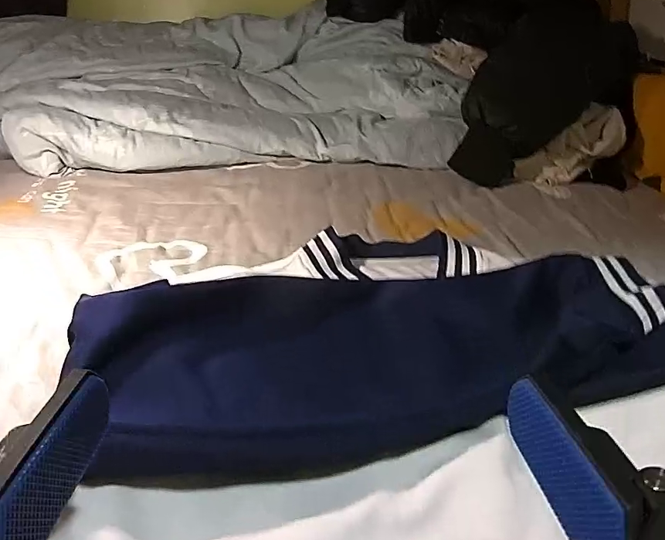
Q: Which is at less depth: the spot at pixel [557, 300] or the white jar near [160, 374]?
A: I can't answer that: there isn't a white jar in the photo.
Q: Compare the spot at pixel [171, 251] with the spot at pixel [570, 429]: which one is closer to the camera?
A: The spot at pixel [570, 429].
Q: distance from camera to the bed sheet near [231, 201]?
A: 63.5 centimeters.
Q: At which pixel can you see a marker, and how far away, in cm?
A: I can't spot any marker.
